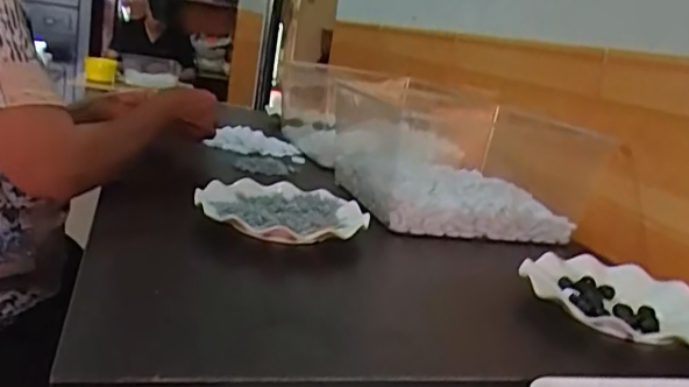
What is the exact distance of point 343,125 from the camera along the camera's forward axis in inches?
49.69

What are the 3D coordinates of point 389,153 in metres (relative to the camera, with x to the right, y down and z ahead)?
(0.069, -0.062, 1.029)

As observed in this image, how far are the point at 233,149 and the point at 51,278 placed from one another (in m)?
0.378

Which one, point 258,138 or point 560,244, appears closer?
point 560,244

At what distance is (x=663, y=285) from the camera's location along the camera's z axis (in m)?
0.662

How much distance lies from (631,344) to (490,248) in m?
0.241

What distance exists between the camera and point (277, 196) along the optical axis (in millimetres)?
779

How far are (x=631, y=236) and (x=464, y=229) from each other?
197mm

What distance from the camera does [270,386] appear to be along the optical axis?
421mm

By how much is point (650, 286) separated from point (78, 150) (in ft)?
2.055

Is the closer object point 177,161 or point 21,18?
point 21,18

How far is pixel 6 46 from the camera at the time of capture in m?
0.697

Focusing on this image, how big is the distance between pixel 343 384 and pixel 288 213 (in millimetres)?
315

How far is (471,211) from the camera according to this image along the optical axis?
0.789 metres

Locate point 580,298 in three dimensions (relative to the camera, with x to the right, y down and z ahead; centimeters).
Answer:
(21.6, 9.7, 61.0)

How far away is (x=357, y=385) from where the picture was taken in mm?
440

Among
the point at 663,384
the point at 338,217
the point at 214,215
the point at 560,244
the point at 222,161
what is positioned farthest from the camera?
the point at 222,161

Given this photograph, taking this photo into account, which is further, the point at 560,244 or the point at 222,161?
the point at 222,161

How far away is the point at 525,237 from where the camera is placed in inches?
32.02

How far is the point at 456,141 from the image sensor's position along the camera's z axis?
113.8cm

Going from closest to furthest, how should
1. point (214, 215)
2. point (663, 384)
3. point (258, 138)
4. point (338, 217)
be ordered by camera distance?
point (663, 384), point (214, 215), point (338, 217), point (258, 138)

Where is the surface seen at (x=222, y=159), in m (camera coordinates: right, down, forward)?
(-0.191, -0.054, 1.041)

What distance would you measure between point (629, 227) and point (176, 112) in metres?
0.574
